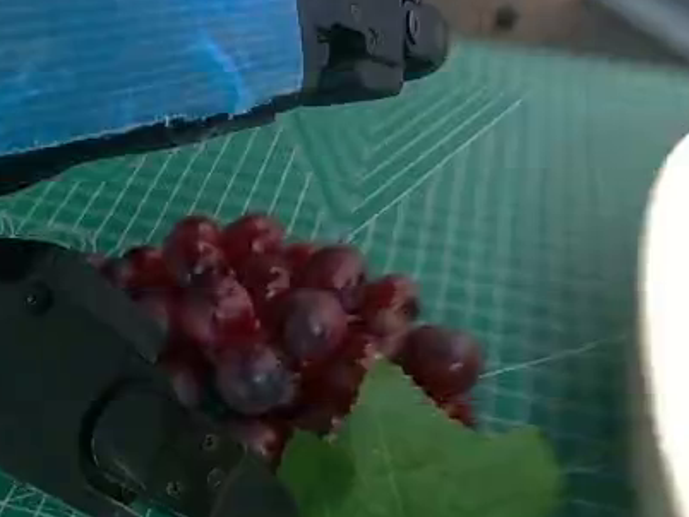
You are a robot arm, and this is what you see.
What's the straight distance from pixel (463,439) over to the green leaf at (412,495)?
roughly 1.5 cm
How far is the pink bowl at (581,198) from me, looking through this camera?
not visible
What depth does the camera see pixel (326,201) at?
roughly 26.1 cm
